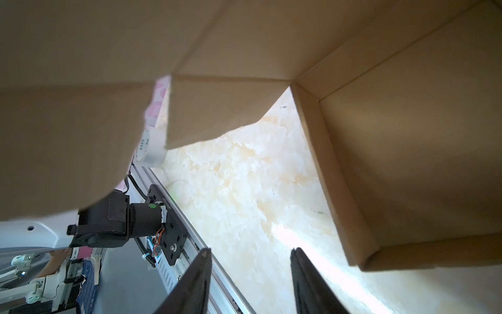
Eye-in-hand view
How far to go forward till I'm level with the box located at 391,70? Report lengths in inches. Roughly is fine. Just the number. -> 4
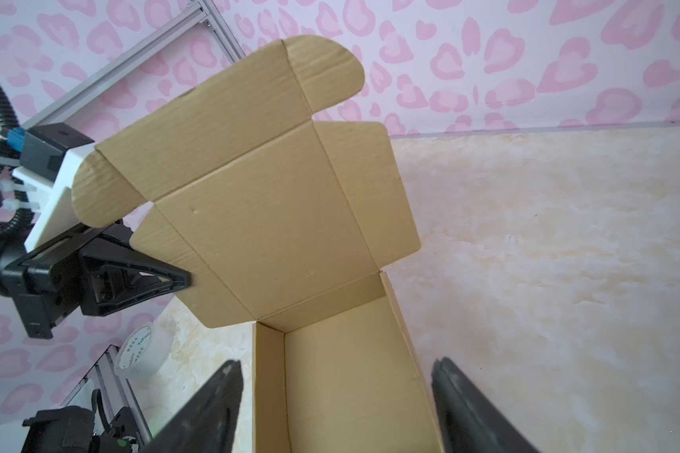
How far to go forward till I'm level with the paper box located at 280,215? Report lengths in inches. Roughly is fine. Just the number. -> 6
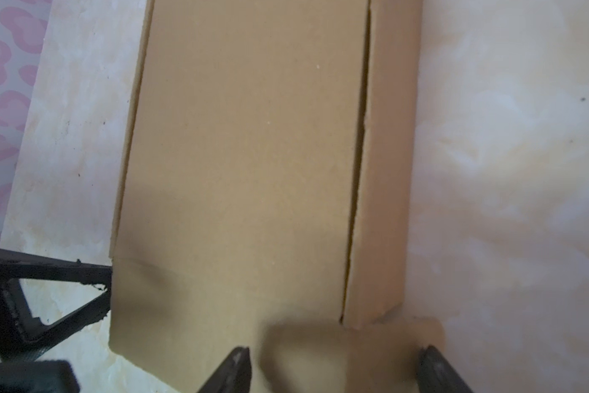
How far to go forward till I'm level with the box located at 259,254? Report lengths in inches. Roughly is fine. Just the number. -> 1
